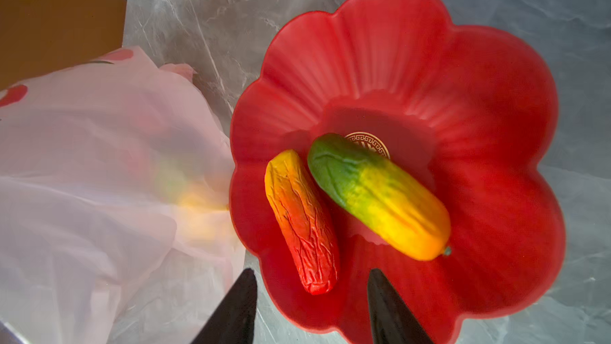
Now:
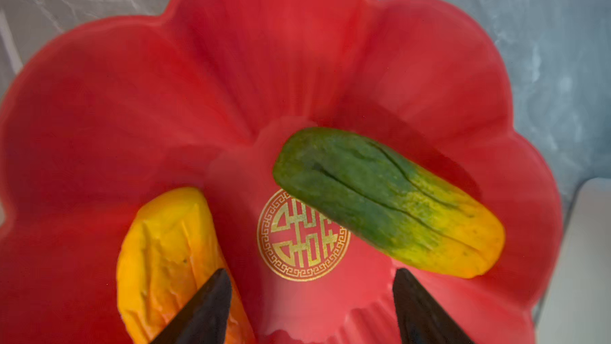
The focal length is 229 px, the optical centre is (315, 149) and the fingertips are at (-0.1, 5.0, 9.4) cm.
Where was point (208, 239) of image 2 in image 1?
[295, 167]
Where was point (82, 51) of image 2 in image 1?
[244, 102]
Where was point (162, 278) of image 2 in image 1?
[278, 182]
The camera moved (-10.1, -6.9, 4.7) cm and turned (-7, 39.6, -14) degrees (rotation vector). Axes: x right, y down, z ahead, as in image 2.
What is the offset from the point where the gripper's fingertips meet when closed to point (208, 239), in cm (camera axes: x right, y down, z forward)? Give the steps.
In image 1: (295, 167)
Lens distortion: small
Corrected for the turn = (295, 167) rotated by (7, -39.6, 14) degrees = (89, 106)
Parallax in y = 106 - 239 = -133 px
Pixels from centre = 106 - 149 = -43 px
Depth = (focal length * move down - pixels from centre * move ahead) / parallax = (229 * (-6.9) - (-43) * 4.7) / (-133) = (-1580.1 - (-202.1)) / (-133) = -1378 / (-133) = 10.4 cm
Right of the camera ~ -4.9 cm
Down from the camera ~ 3.8 cm
Offset = (right, down, depth) - fingertips = (-4.9, 3.8, 10.4) - (-0.1, 5.0, 9.4) = (-4.8, -1.2, 1.0) cm
Between the fingers? maybe
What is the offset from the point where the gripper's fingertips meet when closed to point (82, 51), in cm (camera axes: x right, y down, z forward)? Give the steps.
In image 1: (244, 102)
Lens distortion: small
Corrected for the turn = (244, 102) rotated by (7, -39.6, 14) degrees = (-9, -34)
Parallax in x = -9 - 82 = -91 px
Pixels from centre = -9 - 315 = -324 px
Depth = (focal length * move right - pixels from centre * move ahead) / parallax = (229 * (-10.1) - (-324) * 4.7) / (-91) = (-2312.9 - (-1522.8)) / (-91) = -790.1 / (-91) = 8.7 cm
Right of the camera ~ -8.9 cm
Down from the camera ~ -3.5 cm
Offset = (right, down, depth) - fingertips = (-8.9, -3.5, 8.7) - (-0.1, 5.0, 9.4) = (-8.8, -8.5, -0.7) cm
Between the fingers? no
